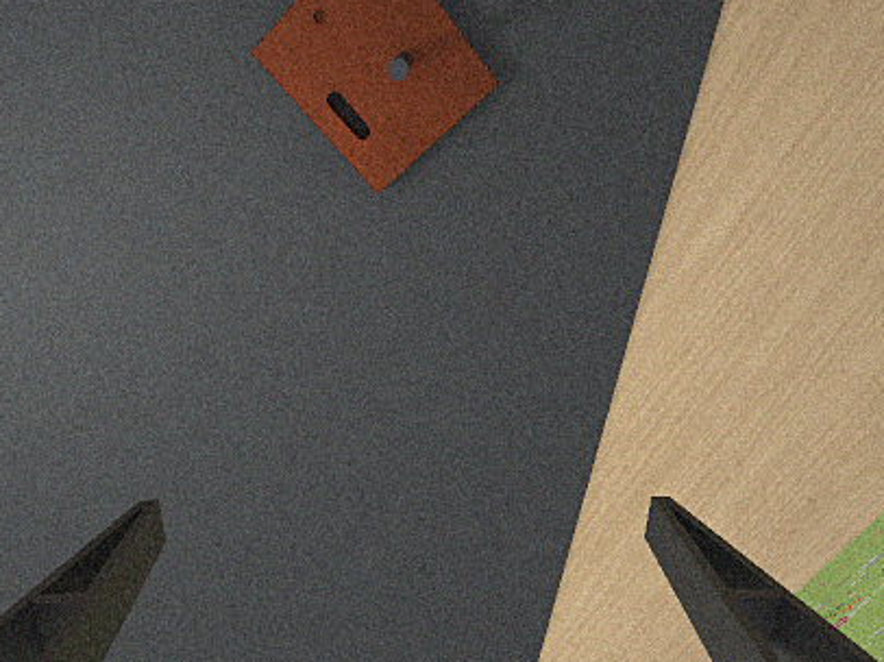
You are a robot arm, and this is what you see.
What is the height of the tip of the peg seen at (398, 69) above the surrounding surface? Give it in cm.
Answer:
approx. 3.4 cm
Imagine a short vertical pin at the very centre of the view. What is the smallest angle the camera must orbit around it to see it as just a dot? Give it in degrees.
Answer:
approx. 27°
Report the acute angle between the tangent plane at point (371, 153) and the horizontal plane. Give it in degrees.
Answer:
approx. 0°
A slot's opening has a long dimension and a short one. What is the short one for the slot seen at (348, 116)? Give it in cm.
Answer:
approx. 0.6 cm
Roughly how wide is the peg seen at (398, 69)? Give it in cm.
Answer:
approx. 0.6 cm
